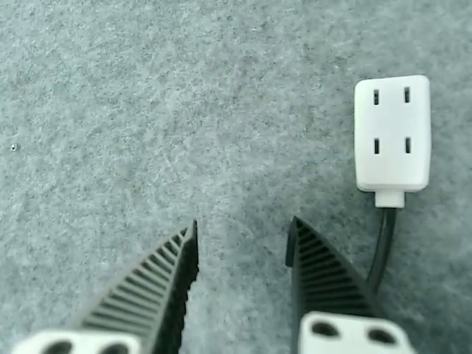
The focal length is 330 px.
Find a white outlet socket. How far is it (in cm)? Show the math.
Pixel: (391, 133)
Opposite edges: (392, 77), (392, 207)
Apparent size = 207 - 77 = 130 px
Physical size: about 5.6 cm
Depth = focal length * physical size / apparent size = 330 * 5.6 / 130 = 14.2 cm
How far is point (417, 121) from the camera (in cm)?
13.9
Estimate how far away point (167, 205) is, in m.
0.18
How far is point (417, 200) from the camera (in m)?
0.15
